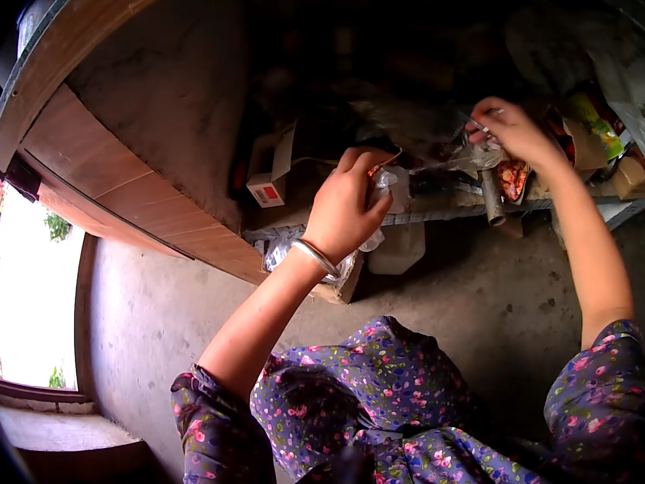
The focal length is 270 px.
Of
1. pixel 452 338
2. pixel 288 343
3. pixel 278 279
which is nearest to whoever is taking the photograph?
pixel 278 279

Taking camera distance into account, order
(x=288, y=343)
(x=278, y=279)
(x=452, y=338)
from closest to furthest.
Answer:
(x=278, y=279) → (x=452, y=338) → (x=288, y=343)

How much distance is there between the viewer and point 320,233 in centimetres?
28.6

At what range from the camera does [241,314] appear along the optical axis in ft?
0.943

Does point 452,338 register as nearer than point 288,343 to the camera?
Yes

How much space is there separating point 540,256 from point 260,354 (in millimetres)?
927

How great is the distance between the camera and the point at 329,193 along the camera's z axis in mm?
292

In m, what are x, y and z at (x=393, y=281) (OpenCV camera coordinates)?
(0.219, 0.122, 0.798)

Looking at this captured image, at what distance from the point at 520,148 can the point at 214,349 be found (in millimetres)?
431

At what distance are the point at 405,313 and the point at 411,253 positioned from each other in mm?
255

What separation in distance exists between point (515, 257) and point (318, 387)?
74.3 cm

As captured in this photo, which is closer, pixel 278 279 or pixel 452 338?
pixel 278 279

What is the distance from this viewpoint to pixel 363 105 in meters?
0.373

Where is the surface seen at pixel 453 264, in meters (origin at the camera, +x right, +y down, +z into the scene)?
(0.416, 0.073, 0.775)

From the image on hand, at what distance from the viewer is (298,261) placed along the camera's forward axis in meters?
0.279

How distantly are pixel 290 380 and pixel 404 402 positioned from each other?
0.216m

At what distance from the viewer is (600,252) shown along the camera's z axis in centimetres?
18.1

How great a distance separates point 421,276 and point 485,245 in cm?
24.7

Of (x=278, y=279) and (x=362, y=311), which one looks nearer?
(x=278, y=279)

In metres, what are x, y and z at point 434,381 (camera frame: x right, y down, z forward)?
(0.177, 0.235, 0.371)

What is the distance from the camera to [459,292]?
74.2 centimetres

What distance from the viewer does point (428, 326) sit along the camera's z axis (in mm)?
730

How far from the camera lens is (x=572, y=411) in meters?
0.135
